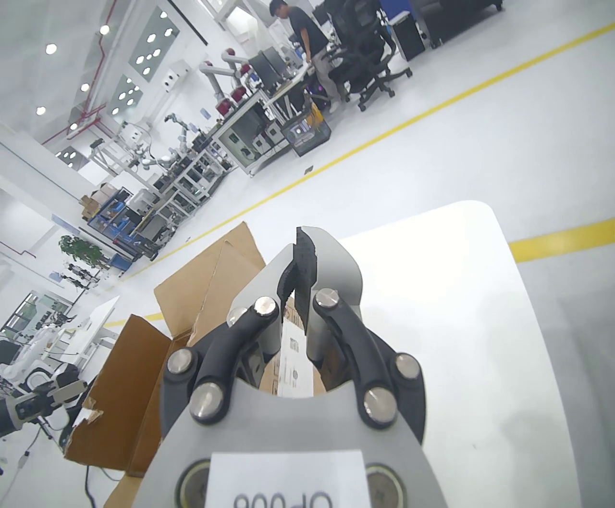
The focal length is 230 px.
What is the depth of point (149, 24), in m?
4.420
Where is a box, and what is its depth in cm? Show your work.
Location: (120, 436)
Endpoints: (99, 466), (230, 231)
Size in pixels = √((230 − 99)² + (466 − 231)²) = 269 px
True size ≈ 40.5 cm
Depth = focal length × true size / size in pixels = 230 × 40.5 / 269 = 34.6 cm
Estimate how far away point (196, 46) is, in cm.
452.5
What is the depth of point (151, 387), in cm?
41.5
